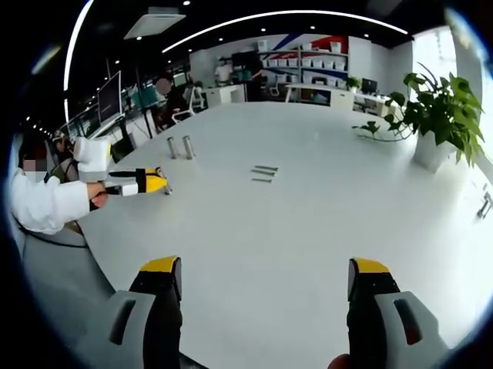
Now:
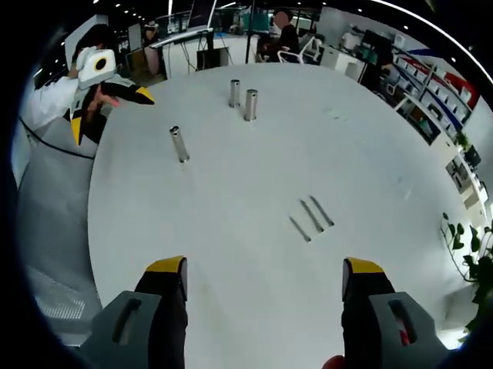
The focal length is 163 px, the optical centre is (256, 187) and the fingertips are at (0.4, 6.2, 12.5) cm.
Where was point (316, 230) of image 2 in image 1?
[270, 175]
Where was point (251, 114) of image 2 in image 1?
[191, 153]
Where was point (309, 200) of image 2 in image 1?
[257, 168]
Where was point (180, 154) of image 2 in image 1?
[165, 189]
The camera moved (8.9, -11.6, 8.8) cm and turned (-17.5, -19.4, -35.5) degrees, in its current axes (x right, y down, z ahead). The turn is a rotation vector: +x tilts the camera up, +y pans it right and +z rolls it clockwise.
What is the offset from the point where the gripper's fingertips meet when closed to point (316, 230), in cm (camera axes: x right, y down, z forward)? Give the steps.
Same point in image 1: (270, 175)
Lens distortion: small
With the camera's turn undone = (270, 175) rotated by (17.5, 19.4, 35.5) degrees = (351, 153)
Parallax in y = 153 - 230 = -77 px
Pixels from centre = 153 - 187 = -34 px
Depth = (focal length * move down - pixels from centre * move ahead) / parallax = (163 * (-11.6) - (-34) * 8.8) / (-77) = (-1890.8 - (-299.2)) / (-77) = -1591.6 / (-77) = 20.7 cm
Right of the camera: about 8.1 cm
Down from the camera: about 5.8 cm
Offset = (right, down, depth) - fingertips = (8.1, 5.8, 20.7) - (0.4, 6.2, 12.5) = (7.7, -0.4, 8.2) cm
Is that point where the fingertips would close? no
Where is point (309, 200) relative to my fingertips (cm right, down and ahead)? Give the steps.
Same point in image 1: (257, 168)
Lens distortion: small
With the camera's turn undone = (257, 168) rotated by (17.5, 19.4, 35.5) degrees = (344, 137)
Parallax in y = 137 - 200 = -63 px
Pixels from centre = 137 - 187 = -50 px
Depth = (focal length * move down - pixels from centre * move ahead) / parallax = (163 * (-11.6) - (-50) * 8.8) / (-63) = (-1890.8 - (-440)) / (-63) = -1450.8 / (-63) = 23.0 cm
Right of the camera: about 7.7 cm
Down from the camera: about 1.9 cm
Offset = (right, down, depth) - fingertips = (7.7, 1.9, 23.0) - (0.4, 6.2, 12.5) = (7.3, -4.3, 10.5) cm
Is that point where the fingertips would close? no
